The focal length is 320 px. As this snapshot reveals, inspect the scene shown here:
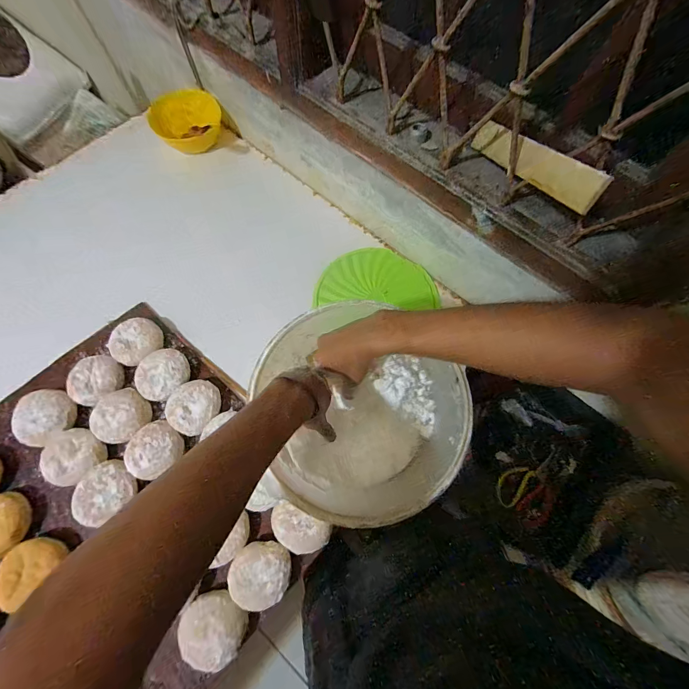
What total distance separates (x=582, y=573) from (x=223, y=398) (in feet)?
2.28

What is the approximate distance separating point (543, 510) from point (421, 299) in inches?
18.57

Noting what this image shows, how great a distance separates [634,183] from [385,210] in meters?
0.38

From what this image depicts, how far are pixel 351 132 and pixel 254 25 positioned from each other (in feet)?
0.82

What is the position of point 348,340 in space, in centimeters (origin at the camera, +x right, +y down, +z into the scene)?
(0.4, -0.5, 37.1)

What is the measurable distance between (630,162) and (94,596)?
684mm

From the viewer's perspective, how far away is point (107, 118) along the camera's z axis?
110.2 centimetres

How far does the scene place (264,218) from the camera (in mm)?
901

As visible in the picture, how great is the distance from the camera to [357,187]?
652 mm

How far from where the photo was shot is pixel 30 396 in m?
0.53

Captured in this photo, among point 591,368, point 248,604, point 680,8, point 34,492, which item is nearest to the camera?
point 591,368

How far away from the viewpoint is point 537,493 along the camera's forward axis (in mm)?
643

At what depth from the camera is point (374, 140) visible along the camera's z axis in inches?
21.23

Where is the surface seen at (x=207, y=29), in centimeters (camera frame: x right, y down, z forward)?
(-26.1, -59.9, 61.7)

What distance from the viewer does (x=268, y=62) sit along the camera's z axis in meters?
0.58

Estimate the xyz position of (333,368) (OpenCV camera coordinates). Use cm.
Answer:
(-1.3, 2.9, 39.3)

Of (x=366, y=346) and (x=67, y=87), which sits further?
(x=67, y=87)

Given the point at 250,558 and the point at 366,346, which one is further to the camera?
the point at 250,558

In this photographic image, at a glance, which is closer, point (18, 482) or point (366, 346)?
point (366, 346)

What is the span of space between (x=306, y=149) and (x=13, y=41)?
67.1cm

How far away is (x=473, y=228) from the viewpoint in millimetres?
529

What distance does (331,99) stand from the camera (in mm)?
551

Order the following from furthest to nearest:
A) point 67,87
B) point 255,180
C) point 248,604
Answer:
1. point 67,87
2. point 255,180
3. point 248,604
